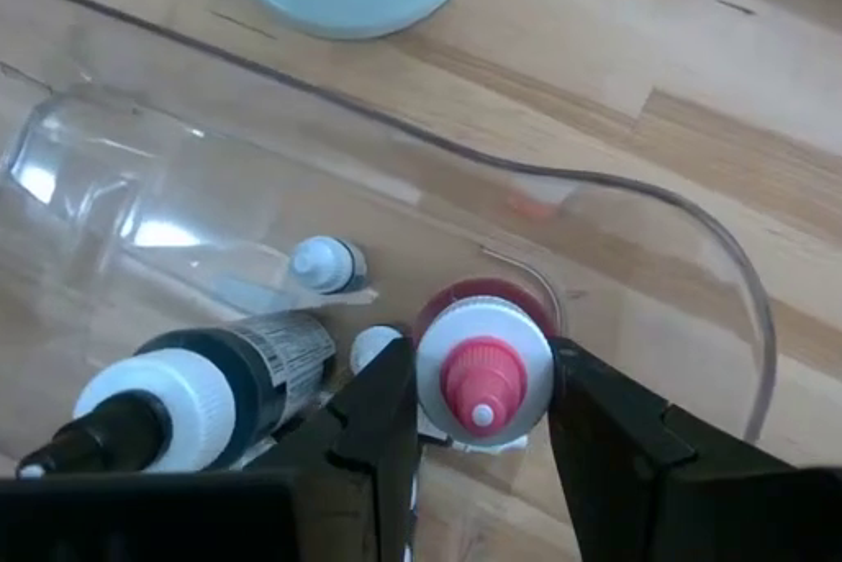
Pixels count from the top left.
Prompt: Does the width of the white cap at x=321, y=266 exceed 0.011 meters?
(A) No (B) Yes
Response: B

Prompt: What is the distance between the camera and the white cap at x=321, y=266?
(A) 0.17 meters (B) 0.24 meters
Response: A

